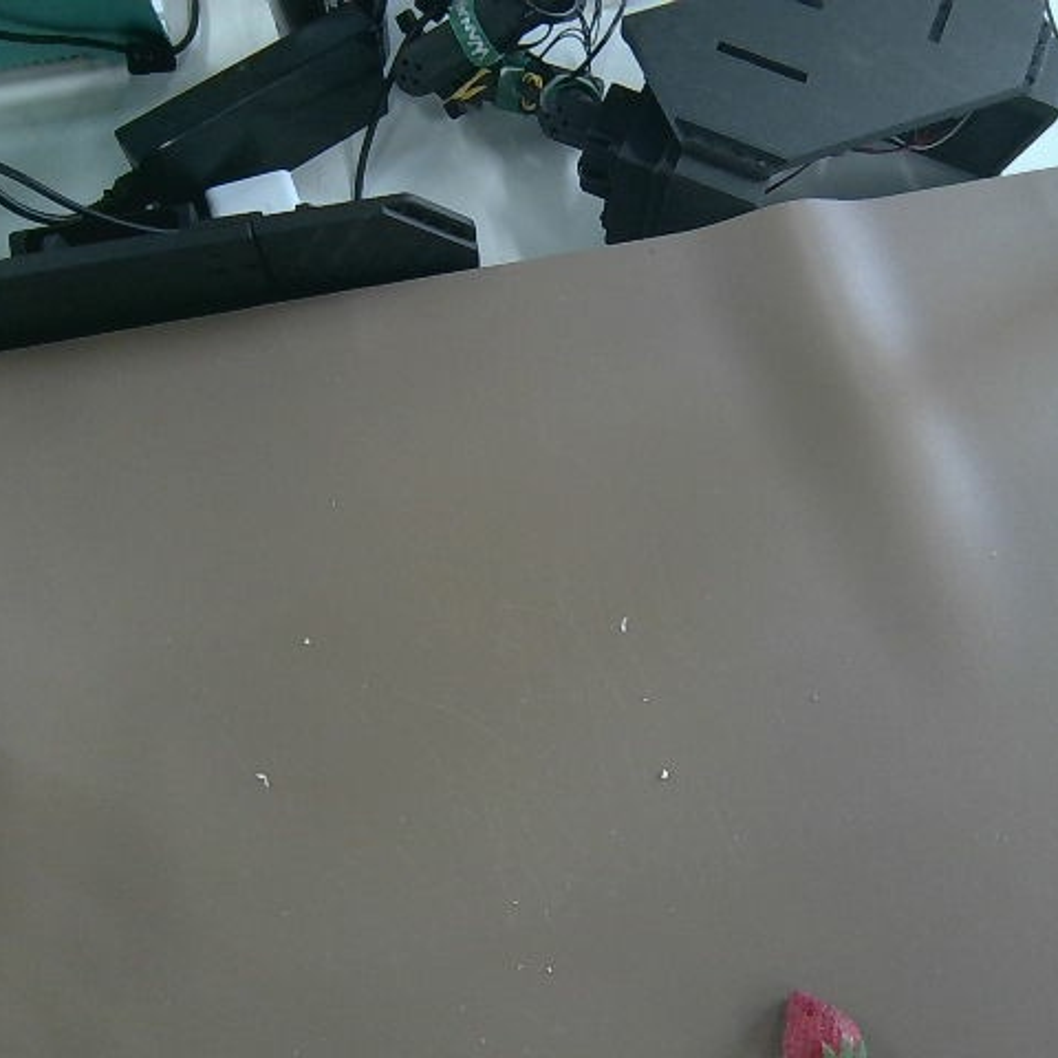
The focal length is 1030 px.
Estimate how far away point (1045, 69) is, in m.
0.60
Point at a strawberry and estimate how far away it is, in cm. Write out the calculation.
Pixel: (814, 1023)
Endpoints: (785, 1024), (854, 1024)
Span in the image = 854 - 785 = 69 px
Physical span ≈ 2.8 cm
Distance from the camera = focal length * physical span / span in the image = 1030 * 2.8 / 69 = 41.8 cm
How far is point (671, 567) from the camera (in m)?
0.50
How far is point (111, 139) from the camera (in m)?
0.65
